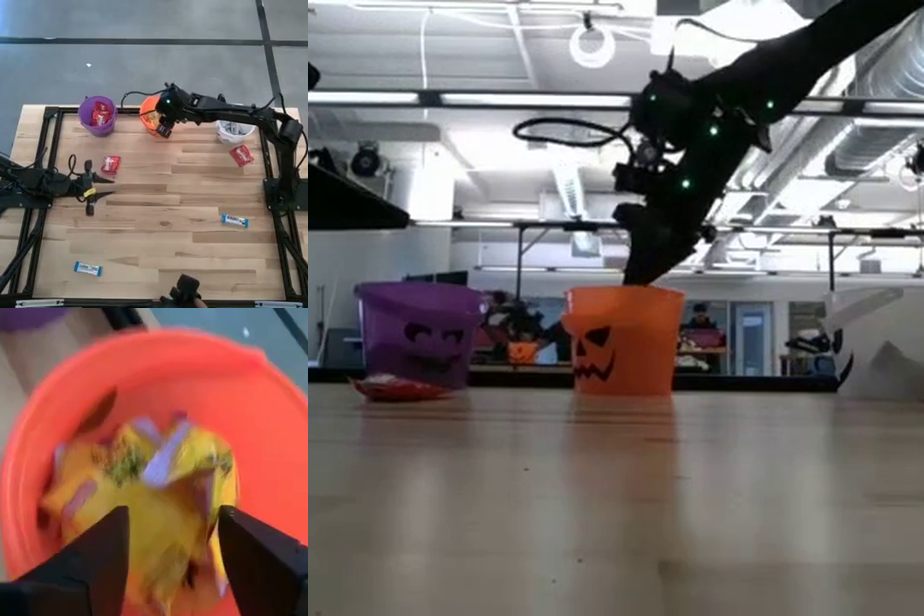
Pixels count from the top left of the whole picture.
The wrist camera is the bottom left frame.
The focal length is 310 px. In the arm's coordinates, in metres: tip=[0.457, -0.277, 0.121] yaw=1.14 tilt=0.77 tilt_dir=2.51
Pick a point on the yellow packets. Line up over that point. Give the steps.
Yellow packets: pixel (152, 499)
Where the gripper would land: (163, 530)
Gap right in the image ≈ -0.004 m
Gap up in the image ≈ 0.014 m
Image right, in the arm's axes = (cos(yaw), sin(yaw)) = (cos(1.14), sin(1.14)) = (0.418, 0.909)
Image up, in the arm's axes = (-sin(yaw), cos(yaw)) = (-0.909, 0.418)
Move = gap right × image right + gap up × image up = -0.004 × (0.418, 0.909) + 0.014 × (-0.909, 0.418) = (-0.014, 0.002) m
New position = tip + move = (0.457, -0.277) + (-0.014, 0.002) = (0.443, -0.275) m
Distance to move = √((-0.014)² + 0.002²) = 0.014 m
Already lined up (within 0.02 m)? 0.014 < 0.02, so yes
